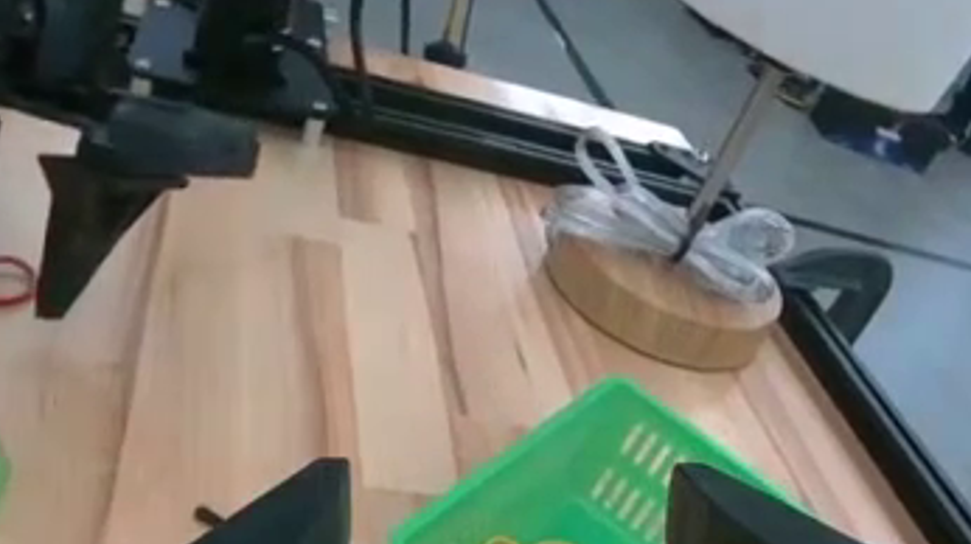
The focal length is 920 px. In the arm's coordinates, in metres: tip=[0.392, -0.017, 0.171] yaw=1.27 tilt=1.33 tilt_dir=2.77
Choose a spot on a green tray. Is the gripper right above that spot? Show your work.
Green tray: at (604, 489)
Spot straight below the gripper: below the picture
Gap right in the picture ≈ 0.113 m
Gap up in the picture ≈ 0.200 m
Picture right, in the arm's axes = (cos(yaw), sin(yaw)) = (cos(1.27), sin(1.27)) = (0.296, 0.955)
Picture up, in the arm's axes = (-sin(yaw), cos(yaw)) = (-0.955, 0.296)
Move = gap right * picture right + gap up * picture up = 0.113 * (0.296, 0.955) + 0.200 * (-0.955, 0.296) = (-0.158, 0.167) m
New position = tip + move = (0.392, -0.017) + (-0.158, 0.167) = (0.234, 0.150) m
Distance to move = sqrt((-0.158)^2 + 0.167^2) = 0.230 m
Lined up (within 0.02 m)? 0.230 >= 0.02, so no
